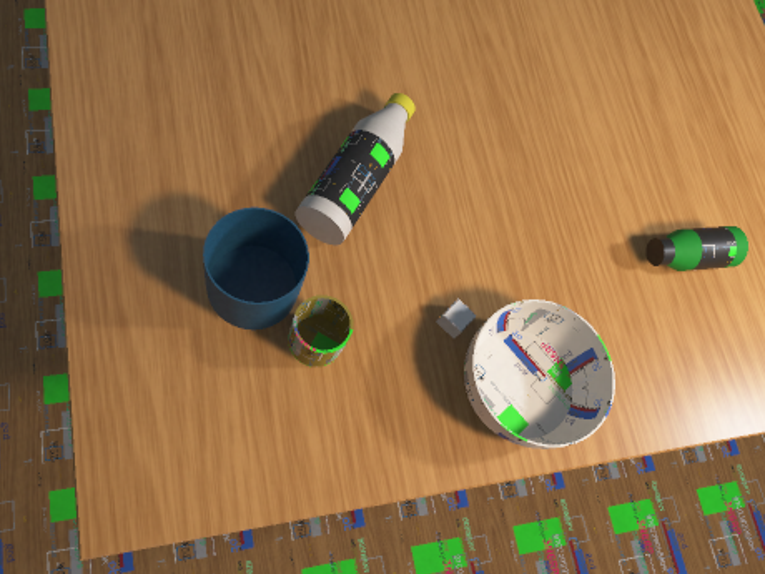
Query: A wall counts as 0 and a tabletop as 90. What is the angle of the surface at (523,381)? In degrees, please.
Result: 90
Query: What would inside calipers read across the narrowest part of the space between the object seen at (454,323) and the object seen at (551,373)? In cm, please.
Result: 1.2
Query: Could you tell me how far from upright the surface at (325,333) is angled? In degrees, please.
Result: 89
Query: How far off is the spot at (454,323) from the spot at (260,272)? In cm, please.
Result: 19.7
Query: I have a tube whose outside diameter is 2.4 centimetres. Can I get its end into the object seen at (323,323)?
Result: yes
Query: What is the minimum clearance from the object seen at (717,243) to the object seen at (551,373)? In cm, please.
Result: 14.1
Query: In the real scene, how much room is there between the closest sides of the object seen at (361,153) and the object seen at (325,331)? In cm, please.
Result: 7.0
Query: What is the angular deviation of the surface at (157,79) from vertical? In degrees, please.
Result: 90
